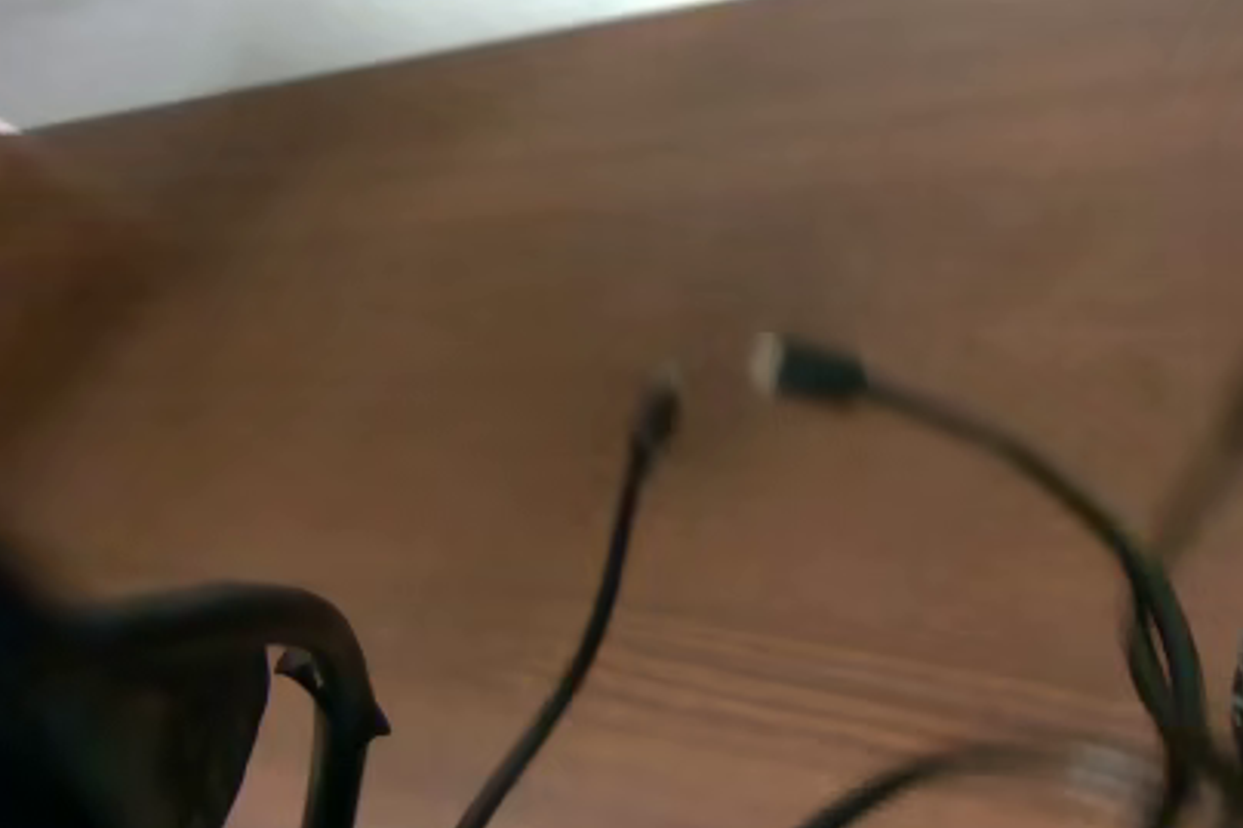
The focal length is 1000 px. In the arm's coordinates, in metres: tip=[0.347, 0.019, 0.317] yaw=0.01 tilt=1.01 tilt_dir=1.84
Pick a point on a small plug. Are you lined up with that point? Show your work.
Small plug: at (801, 370)
Where the gripper would land if lowered straight down: (1106, 818)
Error right in the image ~ -0.114 m
Error up in the image ~ 0.198 m
Image right, in the arm's axes = (cos(yaw), sin(yaw)) = (cos(0.01), sin(0.01)) = (1.000, 0.010)
Image up, in the arm's axes = (-sin(yaw), cos(yaw)) = (-0.010, 1.000)
Move = error right * image right + error up * image up = -0.114 * (1.000, 0.010) + 0.198 * (-0.010, 1.000) = (-0.116, 0.197) m
Target = tip + move = (0.347, 0.019) + (-0.116, 0.197) = (0.231, 0.216) m
Distance to move = sqrt((-0.116)**2 + 0.197**2) = 0.229 m
Lined up (within 0.02 m)? 0.229 >= 0.02, so no
